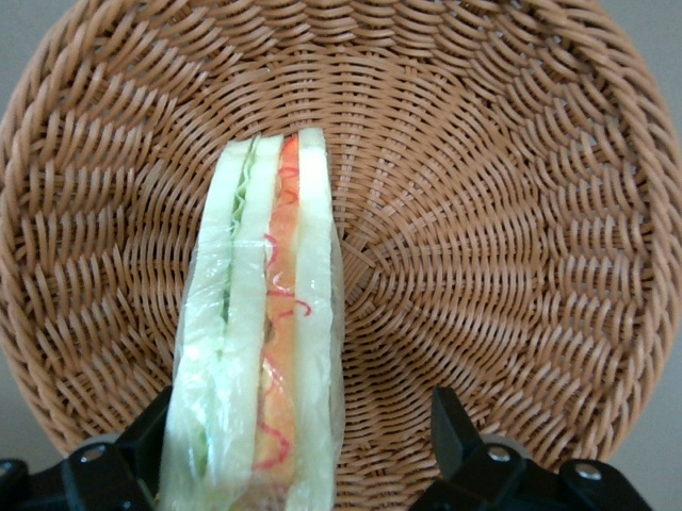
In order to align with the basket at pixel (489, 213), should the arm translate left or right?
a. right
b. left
a
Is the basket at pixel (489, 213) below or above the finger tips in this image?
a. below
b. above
b
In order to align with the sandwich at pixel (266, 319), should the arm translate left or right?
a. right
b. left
b
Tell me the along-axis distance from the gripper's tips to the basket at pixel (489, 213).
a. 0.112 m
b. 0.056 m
b
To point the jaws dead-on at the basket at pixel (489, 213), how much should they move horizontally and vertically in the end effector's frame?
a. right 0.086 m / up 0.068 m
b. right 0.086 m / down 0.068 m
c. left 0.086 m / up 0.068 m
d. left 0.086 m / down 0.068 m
a
